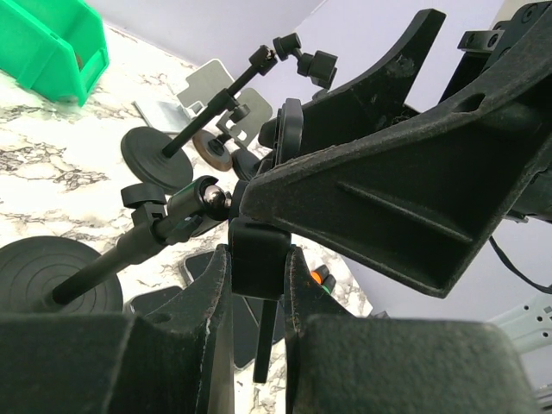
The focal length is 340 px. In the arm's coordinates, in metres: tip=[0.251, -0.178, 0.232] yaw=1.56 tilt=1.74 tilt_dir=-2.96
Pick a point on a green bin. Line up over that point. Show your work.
Green bin: pixel (53, 39)
Where the gripper would land: (39, 411)
Offset right in the picture: about -0.187 m (measured in the arm's xy plane; from this camera angle, the point appears right of the landing spot)
Offset up in the picture: about 0.269 m
Picture right, in the arm's axes = (cos(yaw), sin(yaw)) = (cos(1.56), sin(1.56)) = (0.011, 1.000)
Picture up, in the arm's axes = (-sin(yaw), cos(yaw)) = (-1.000, 0.011)
Move = offset right * picture right + offset up * picture up = -0.187 * (0.011, 1.000) + 0.269 * (-1.000, 0.011) = (-0.271, -0.184) m
Target = tip + move = (0.251, -0.178) + (-0.271, -0.184) = (-0.020, -0.362) m
Distance to move = sqrt((-0.271)^2 + (-0.184)^2) = 0.328 m
Already lined up (within 0.02 m)? 0.328 >= 0.02, so no
